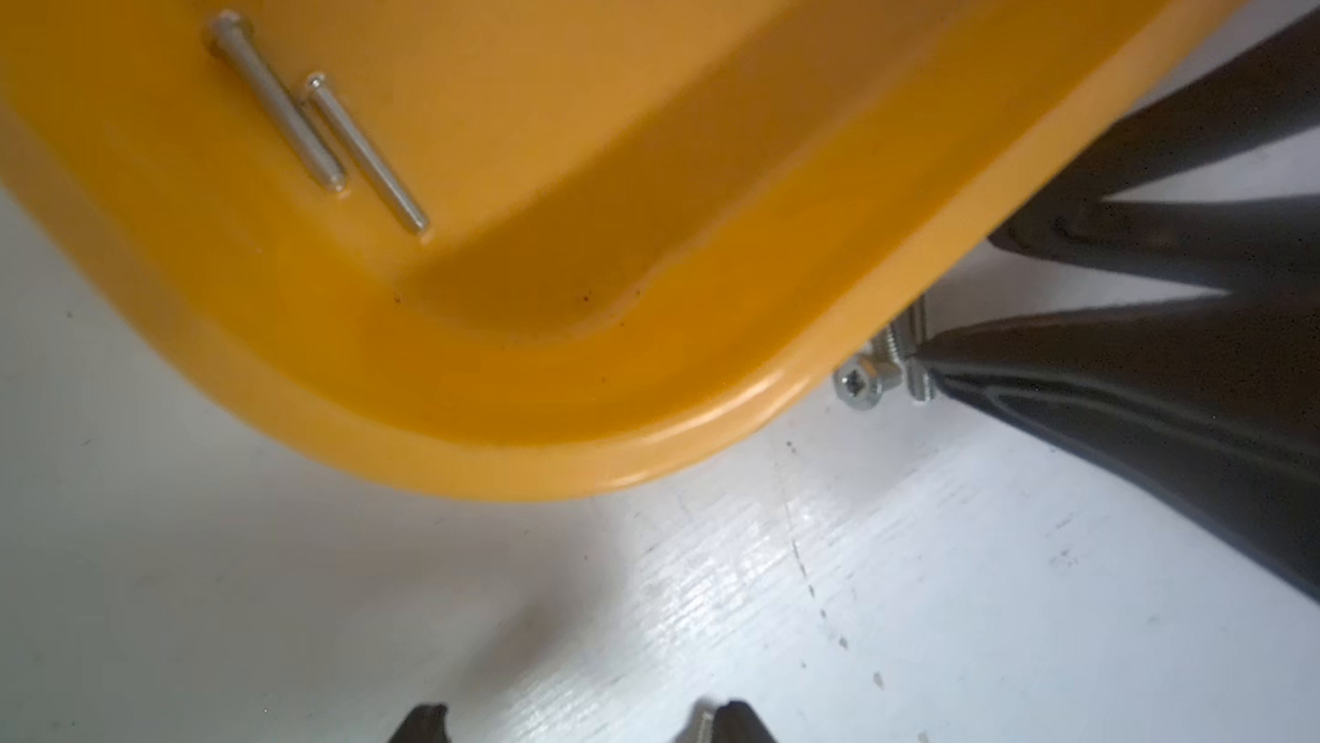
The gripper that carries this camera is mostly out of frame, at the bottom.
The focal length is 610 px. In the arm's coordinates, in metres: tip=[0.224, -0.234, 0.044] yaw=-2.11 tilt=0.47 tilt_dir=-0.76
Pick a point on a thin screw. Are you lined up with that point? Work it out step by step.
Thin screw: at (231, 30)
Spot straight below the gripper: (570, 635)
Error right in the image ≈ -0.064 m
Error up in the image ≈ 0.112 m
Image right, in the arm's axes = (cos(yaw), sin(yaw)) = (cos(-2.11), sin(-2.11)) = (-0.513, -0.858)
Image up, in the arm's axes = (-sin(yaw), cos(yaw)) = (0.858, -0.513)
Move = error right * image right + error up * image up = -0.064 * (-0.513, -0.858) + 0.112 * (0.858, -0.513) = (0.129, -0.003) m
Goal = tip + move = (0.224, -0.234) + (0.129, -0.003) = (0.353, -0.237) m
Distance to move = sqrt(0.129^2 + (-0.003)^2) = 0.129 m
Lined up (within 0.02 m)? 0.129 >= 0.02, so no
